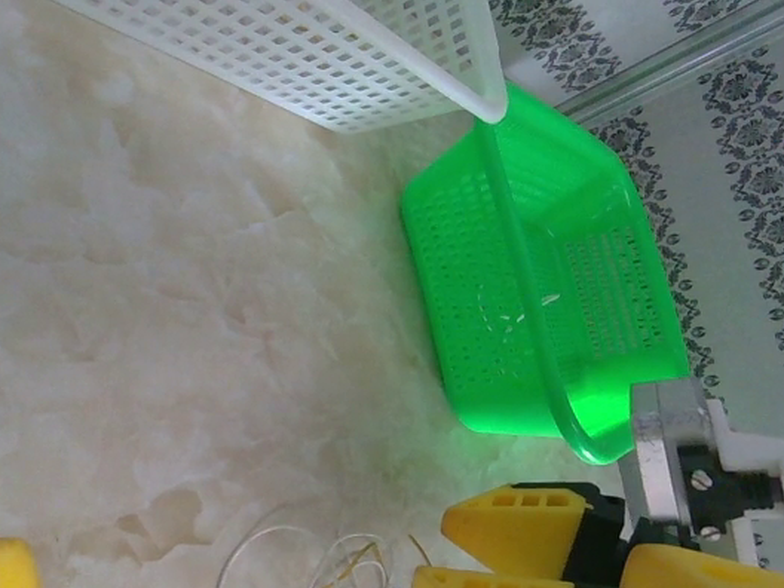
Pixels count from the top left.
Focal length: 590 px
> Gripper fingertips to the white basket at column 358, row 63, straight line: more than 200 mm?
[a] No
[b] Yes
b
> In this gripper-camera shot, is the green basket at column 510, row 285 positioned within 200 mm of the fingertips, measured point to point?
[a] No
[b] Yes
a
